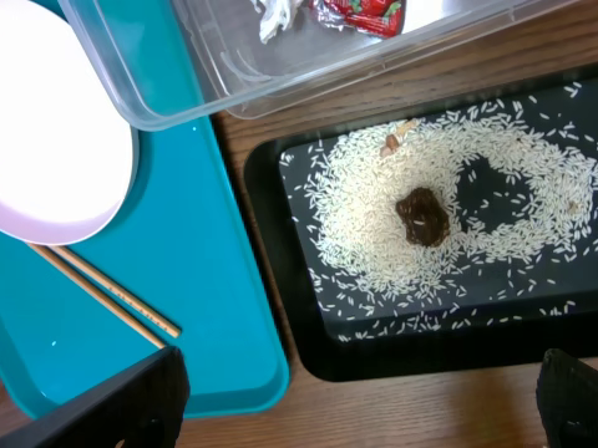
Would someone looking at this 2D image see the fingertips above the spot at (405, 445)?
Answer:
Yes.
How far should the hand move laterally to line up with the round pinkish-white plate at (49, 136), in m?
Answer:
It comes to 0.252m to the left.
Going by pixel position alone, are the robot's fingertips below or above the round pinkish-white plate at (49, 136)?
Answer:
In the camera image, the robot's fingertips are below the round pinkish-white plate at (49, 136).
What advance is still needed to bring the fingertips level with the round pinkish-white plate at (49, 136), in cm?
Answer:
24.8cm.
